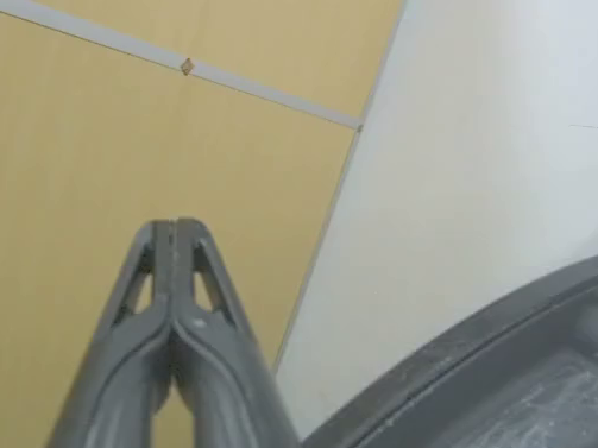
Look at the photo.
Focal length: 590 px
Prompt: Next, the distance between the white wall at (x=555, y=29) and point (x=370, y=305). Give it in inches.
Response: 21.6

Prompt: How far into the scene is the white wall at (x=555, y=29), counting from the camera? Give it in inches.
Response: 37.5

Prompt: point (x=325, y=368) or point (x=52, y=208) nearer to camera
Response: point (x=52, y=208)

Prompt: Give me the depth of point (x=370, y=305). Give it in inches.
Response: 44.5

